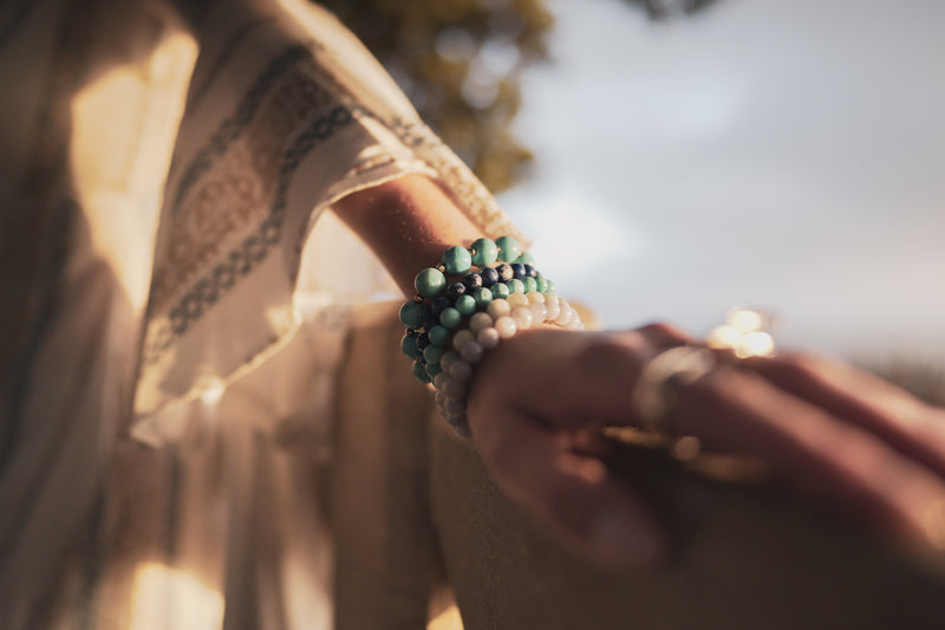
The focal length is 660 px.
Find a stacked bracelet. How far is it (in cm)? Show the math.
Location: (474, 315)
Edge pixels: (417, 378), (528, 255)
Size in the image = sqrt((528 - 417)^2 + (378 - 255)^2) = 166 px
Physical size: about 6.1 cm
Distance = focal length * physical size / size in the image = 660 * 6.1 / 166 = 24.3 cm
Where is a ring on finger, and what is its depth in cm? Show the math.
Location: (667, 382)
Edge pixels: (639, 416), (698, 346)
Size in the image = sqrt((698 - 639)^2 + (416 - 346)^2) = 92 px
Physical size: about 2.3 cm
Distance = focal length * physical size / size in the image = 660 * 2.3 / 92 = 16.5 cm
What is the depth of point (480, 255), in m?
0.253
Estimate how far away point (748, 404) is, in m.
0.150
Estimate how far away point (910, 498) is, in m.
0.136
